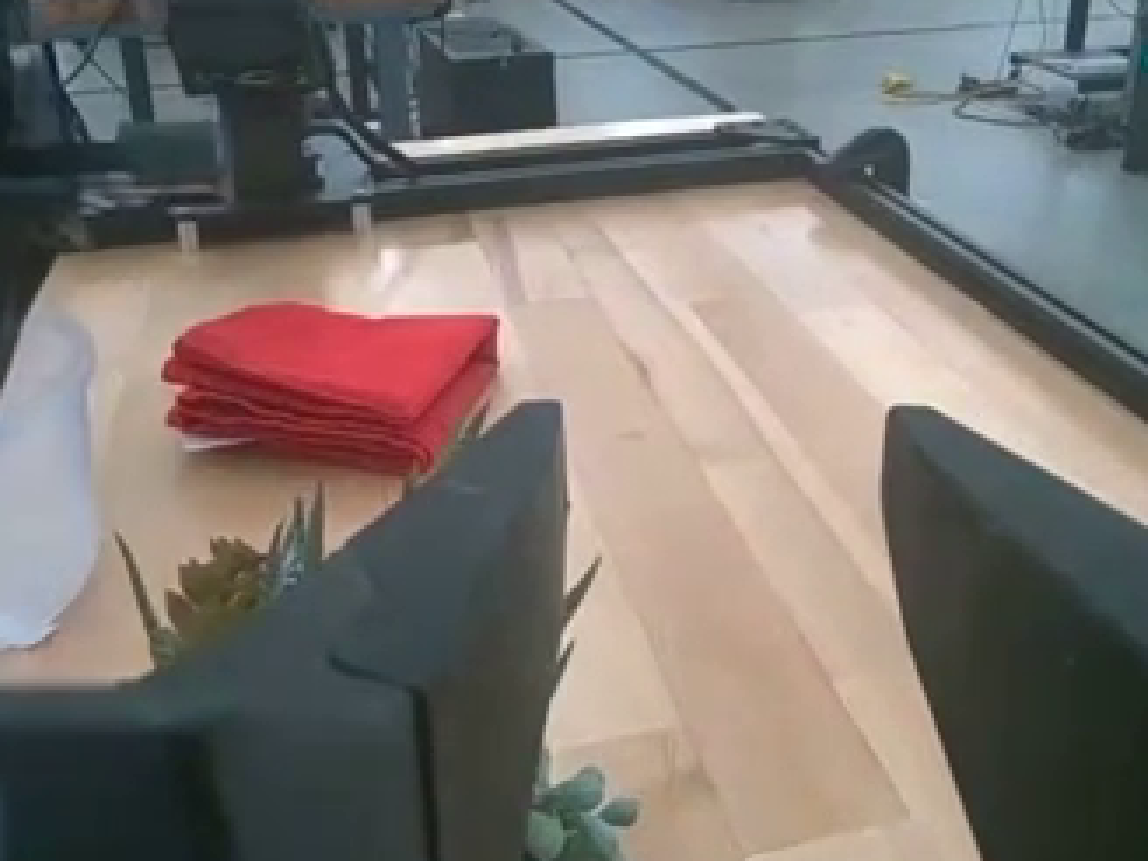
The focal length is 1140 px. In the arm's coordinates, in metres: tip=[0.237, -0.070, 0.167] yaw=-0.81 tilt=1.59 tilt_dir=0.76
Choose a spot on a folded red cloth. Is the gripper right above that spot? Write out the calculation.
Folded red cloth: pixel (341, 376)
Where the gripper would land: below the picture
Error right in the picture ≈ -0.136 m
Error up in the picture ≈ 0.349 m
Picture right, in the arm's axes = (cos(yaw), sin(yaw)) = (cos(-0.81), sin(-0.81)) = (0.689, -0.724)
Picture up, in the arm's axes = (-sin(yaw), cos(yaw)) = (0.724, 0.689)
Move = error right · picture right + error up · picture up = -0.136 · (0.689, -0.724) + 0.349 · (0.724, 0.689) = (0.159, 0.339) m
New position = tip + move = (0.237, -0.070) + (0.159, 0.339) = (0.396, 0.269) m
Distance to move = √(0.159² + 0.339²) = 0.374 m
Lined up (within 0.02 m)? 0.374 ≥ 0.02, so no
